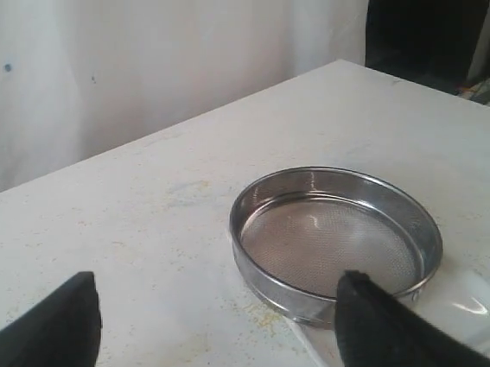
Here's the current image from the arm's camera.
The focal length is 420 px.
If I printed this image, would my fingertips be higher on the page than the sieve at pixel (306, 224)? No.
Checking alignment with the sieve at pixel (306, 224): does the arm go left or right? Right, I think.
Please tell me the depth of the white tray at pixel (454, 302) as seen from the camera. Looks like 40.8 cm.
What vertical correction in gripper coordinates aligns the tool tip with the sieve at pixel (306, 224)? The up/down move of the end effector in its own frame that lines it up with the sieve at pixel (306, 224) is 14.9 cm down.
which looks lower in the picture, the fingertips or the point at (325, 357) The point at (325, 357) is lower in the picture.
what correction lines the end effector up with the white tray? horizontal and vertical Adjust 22.8 cm to the right and 17.3 cm down.
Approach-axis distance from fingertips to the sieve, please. 36.2 cm ahead.
